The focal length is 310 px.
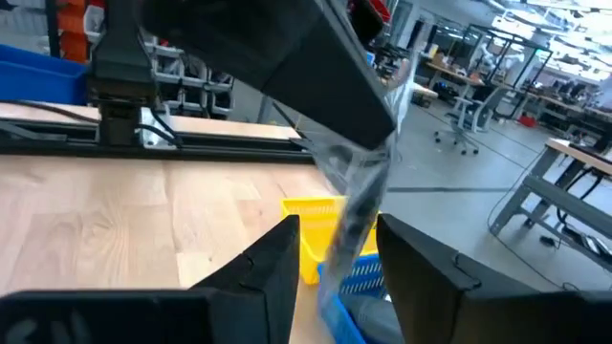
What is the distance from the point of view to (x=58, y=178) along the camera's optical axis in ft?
1.32

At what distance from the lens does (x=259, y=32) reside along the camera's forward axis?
80mm

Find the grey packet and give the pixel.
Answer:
[354,205]

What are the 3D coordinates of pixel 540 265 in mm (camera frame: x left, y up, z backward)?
(-1732, -677, -2268)

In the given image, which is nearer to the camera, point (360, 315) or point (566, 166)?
point (360, 315)

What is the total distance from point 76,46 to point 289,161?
228.8 centimetres

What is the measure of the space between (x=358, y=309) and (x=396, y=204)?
7.384ft

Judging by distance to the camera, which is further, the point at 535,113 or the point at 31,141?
the point at 535,113

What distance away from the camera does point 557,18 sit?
4.76m

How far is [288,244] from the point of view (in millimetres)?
80

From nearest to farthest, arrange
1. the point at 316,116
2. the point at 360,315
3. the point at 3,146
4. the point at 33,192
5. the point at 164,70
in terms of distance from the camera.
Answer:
1. the point at 316,116
2. the point at 360,315
3. the point at 33,192
4. the point at 3,146
5. the point at 164,70

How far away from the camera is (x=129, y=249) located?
0.34 m

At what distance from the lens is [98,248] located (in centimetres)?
33.1

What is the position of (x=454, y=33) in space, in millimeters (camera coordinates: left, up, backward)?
(-2416, 2303, -5028)

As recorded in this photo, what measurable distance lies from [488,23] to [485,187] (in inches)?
129.12

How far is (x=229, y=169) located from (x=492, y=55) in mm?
5647

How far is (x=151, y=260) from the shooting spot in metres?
0.34

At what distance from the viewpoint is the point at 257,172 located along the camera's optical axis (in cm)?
56.4
